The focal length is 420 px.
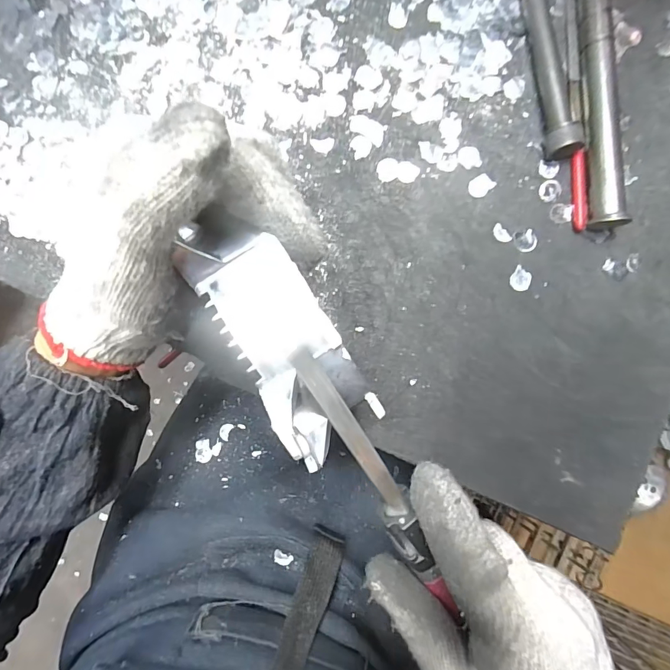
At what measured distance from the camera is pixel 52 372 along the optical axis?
0.642ft

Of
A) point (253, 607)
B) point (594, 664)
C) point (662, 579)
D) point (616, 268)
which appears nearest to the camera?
point (594, 664)

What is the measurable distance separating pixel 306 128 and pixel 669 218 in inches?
10.80

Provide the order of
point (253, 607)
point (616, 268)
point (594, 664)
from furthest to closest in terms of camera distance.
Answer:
point (616, 268) → point (253, 607) → point (594, 664)

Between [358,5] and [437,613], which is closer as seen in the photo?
[437,613]

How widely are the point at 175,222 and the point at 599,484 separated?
333mm

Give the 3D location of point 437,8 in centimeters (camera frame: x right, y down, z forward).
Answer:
(7.4, -24.2, 33.0)

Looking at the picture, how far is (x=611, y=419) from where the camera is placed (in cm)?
32.0

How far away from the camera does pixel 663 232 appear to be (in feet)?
1.089

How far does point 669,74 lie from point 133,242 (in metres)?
0.408

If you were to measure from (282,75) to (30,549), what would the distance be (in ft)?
1.173

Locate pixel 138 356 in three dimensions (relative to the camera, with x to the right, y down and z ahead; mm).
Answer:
(-106, 12, 217)

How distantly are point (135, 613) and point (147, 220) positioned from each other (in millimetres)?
319

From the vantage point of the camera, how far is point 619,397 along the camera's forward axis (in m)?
0.322

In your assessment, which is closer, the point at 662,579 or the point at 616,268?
the point at 616,268

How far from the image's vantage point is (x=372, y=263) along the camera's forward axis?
31.3 cm

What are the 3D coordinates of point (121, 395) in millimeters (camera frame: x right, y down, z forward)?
(-121, 35, 227)

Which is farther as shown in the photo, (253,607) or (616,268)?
(616,268)

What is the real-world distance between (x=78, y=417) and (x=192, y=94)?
0.808ft

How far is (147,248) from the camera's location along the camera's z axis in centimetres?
14.3

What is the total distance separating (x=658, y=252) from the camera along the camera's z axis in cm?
33.3

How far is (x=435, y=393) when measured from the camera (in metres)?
0.310

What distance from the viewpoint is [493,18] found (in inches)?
13.02
